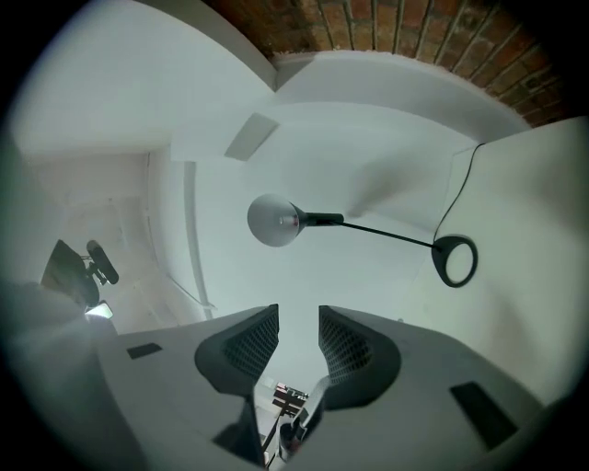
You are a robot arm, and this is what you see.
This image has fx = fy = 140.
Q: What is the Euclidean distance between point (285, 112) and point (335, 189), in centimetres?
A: Best guess: 31.6cm.
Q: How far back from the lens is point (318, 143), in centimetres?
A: I'd say 44.9cm.
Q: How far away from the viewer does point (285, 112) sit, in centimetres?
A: I'd estimate 36.7cm.
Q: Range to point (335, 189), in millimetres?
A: Estimated at 478mm.
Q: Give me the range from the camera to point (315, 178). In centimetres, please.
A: Somewhere near 49.2cm.
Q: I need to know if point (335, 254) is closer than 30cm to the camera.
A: no
